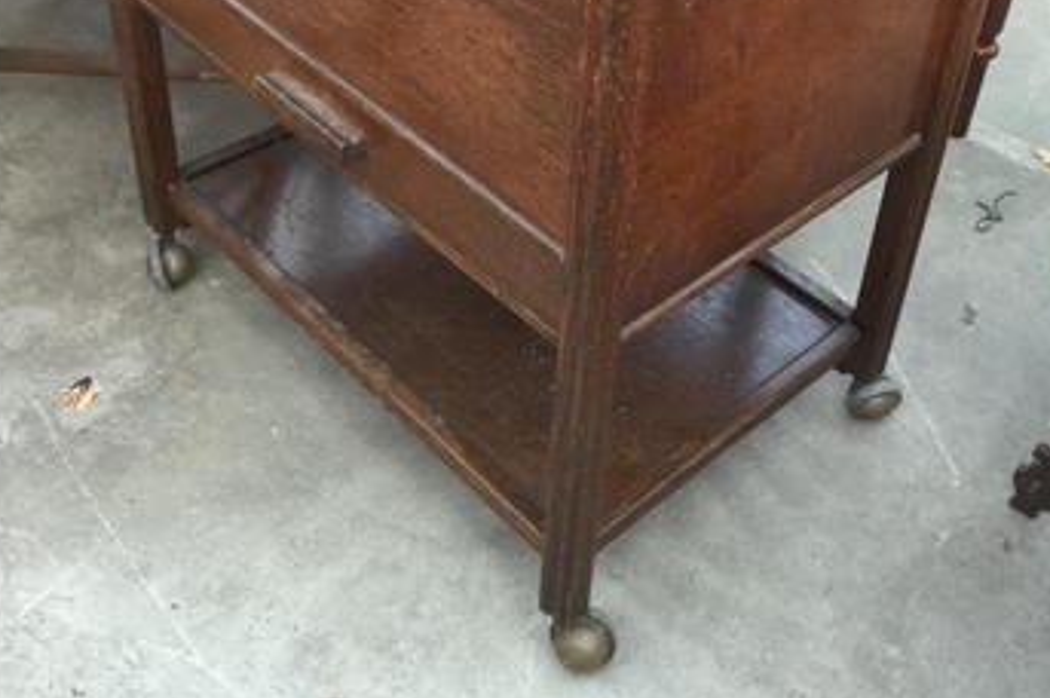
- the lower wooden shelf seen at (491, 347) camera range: 5.2 ft
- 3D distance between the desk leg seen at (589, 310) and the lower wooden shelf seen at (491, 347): 1.2 ft
